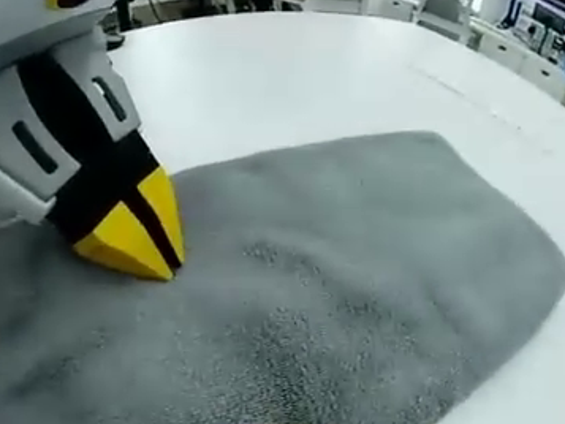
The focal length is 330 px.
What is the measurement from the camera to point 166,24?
660 mm

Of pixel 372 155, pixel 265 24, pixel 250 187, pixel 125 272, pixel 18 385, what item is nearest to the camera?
pixel 18 385

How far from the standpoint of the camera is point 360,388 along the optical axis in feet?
0.373

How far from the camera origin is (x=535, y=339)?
0.148m

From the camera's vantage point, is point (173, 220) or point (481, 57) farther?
point (481, 57)

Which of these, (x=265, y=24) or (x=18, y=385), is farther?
(x=265, y=24)

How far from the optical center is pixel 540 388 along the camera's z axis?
0.409 feet

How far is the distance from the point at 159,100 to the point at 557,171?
0.490m

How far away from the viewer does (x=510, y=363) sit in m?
0.136

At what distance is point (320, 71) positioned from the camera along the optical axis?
414 mm

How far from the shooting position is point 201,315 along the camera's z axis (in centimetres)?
13.3

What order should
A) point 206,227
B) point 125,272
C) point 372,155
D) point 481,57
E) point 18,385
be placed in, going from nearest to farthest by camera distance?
point 18,385, point 125,272, point 206,227, point 372,155, point 481,57

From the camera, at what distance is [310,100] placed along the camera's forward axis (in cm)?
33.4

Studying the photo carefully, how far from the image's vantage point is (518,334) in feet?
0.471

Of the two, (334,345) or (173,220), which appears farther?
(173,220)

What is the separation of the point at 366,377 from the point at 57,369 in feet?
0.427

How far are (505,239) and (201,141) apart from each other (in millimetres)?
236

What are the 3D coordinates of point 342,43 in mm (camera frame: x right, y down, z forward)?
(112, -326, 573)

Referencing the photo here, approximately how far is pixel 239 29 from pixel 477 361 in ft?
2.206

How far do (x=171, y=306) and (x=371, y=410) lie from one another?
95 mm

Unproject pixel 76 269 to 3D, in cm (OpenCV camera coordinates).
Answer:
(-10.5, 2.5, 14.5)

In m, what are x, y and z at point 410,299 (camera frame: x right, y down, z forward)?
(0.062, 0.040, 0.148)
